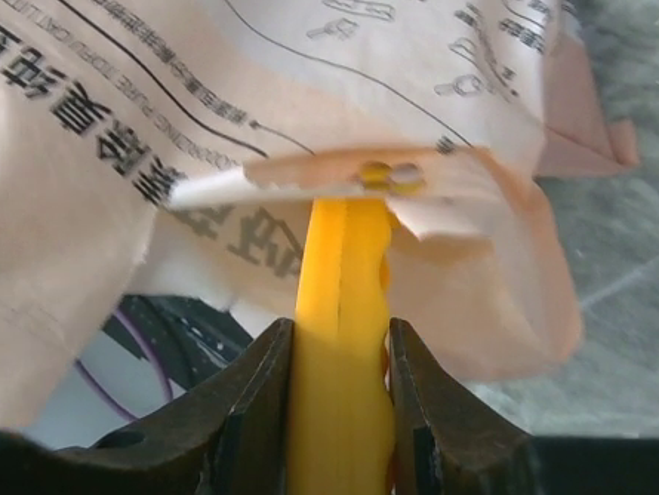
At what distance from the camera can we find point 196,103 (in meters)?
0.157

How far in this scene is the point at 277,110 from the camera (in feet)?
0.503

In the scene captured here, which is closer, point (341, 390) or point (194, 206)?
point (341, 390)

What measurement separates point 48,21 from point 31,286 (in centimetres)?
6.8

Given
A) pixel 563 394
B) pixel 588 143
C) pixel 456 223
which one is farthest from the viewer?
pixel 563 394

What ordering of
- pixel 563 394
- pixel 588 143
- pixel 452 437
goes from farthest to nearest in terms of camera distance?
pixel 563 394 → pixel 588 143 → pixel 452 437

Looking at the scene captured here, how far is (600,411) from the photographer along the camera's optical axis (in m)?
0.303

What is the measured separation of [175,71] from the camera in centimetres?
15.8

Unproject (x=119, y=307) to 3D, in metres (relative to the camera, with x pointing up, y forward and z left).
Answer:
(-0.047, 0.466, 0.164)

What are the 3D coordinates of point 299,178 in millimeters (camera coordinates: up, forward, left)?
(17, 144, 7)

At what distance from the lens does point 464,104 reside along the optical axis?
0.492ft

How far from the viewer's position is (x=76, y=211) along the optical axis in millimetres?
148

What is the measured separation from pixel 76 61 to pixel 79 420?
0.506 meters

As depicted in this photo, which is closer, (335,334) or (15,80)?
(335,334)

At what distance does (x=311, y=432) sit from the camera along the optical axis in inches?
4.43

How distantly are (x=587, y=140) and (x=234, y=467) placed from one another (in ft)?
0.755

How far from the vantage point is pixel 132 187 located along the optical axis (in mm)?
152

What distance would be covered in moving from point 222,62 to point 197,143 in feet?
0.080

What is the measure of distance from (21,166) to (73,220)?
0.055ft

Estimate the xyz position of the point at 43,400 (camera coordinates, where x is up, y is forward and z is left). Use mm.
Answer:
(-37, 144, 69)

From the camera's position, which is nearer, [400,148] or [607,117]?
[400,148]

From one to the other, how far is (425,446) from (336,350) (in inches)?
2.21

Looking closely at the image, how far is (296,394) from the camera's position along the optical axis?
0.392 feet
